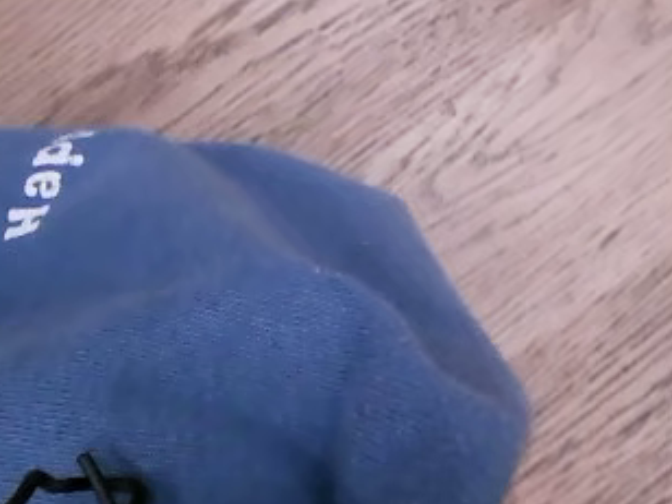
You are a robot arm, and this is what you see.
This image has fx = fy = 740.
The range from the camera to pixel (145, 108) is 23cm.
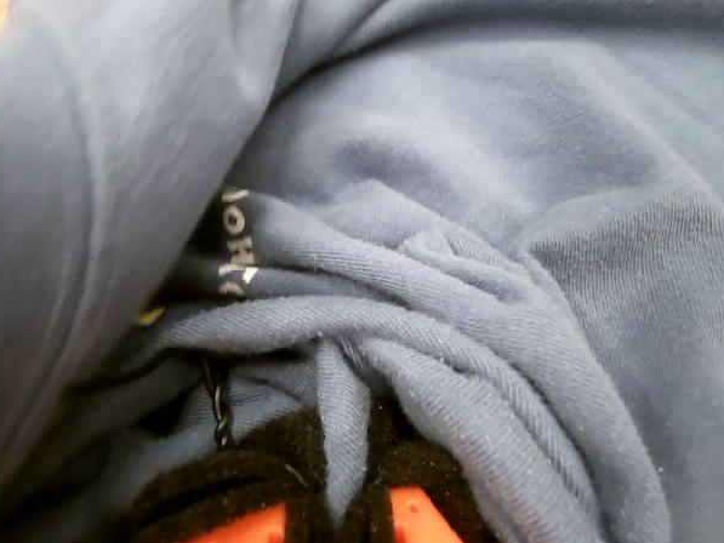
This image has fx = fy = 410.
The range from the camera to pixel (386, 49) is 13cm.
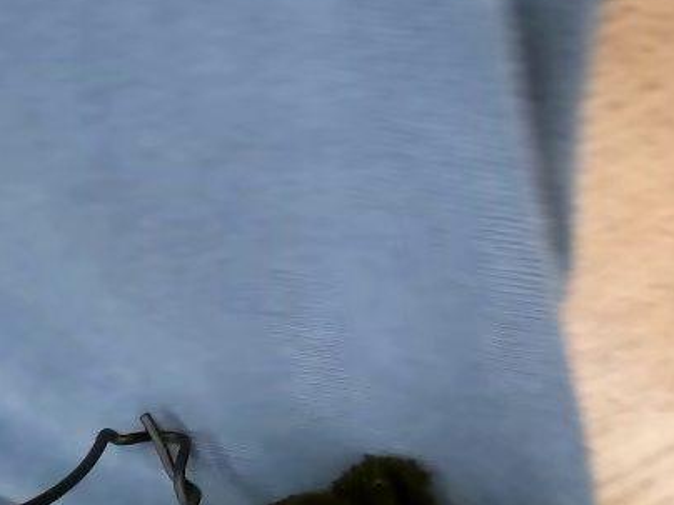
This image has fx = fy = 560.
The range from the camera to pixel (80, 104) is 10cm.
